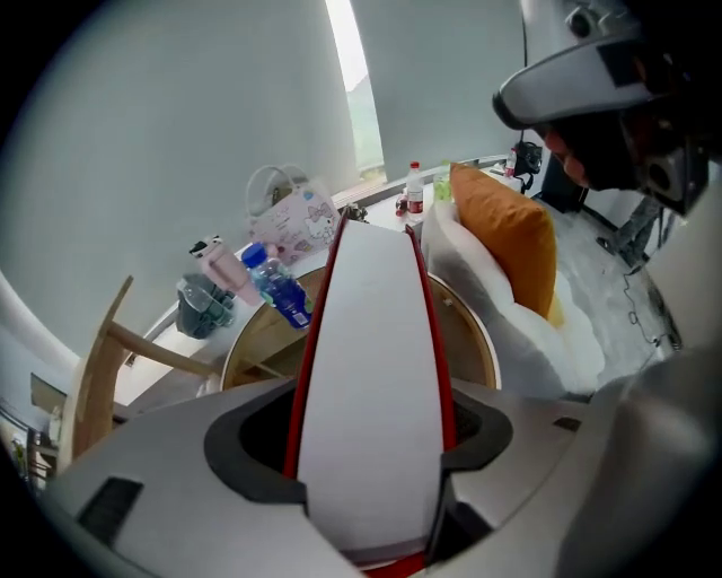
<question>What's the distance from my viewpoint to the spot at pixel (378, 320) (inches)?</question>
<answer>3.2 inches</answer>
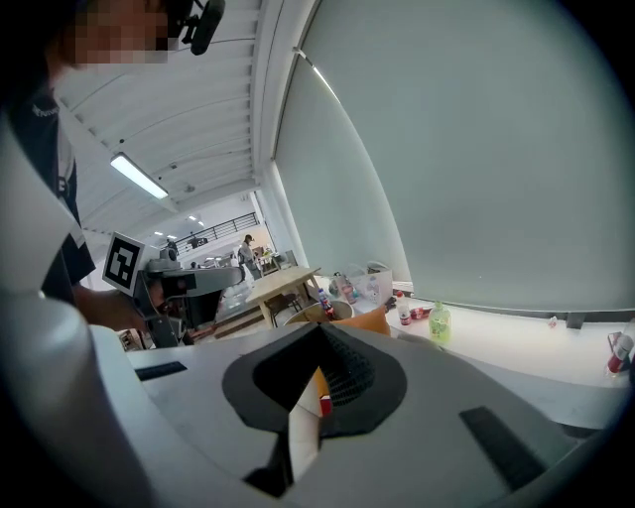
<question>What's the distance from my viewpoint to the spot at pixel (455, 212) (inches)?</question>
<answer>18.2 inches</answer>
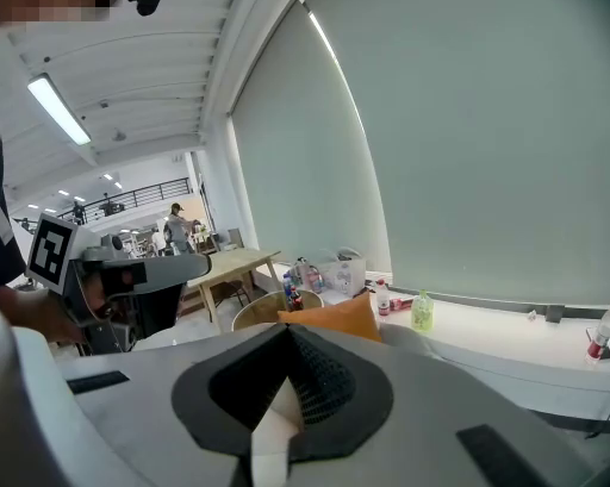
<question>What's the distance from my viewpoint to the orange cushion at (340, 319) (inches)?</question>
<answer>26.8 inches</answer>
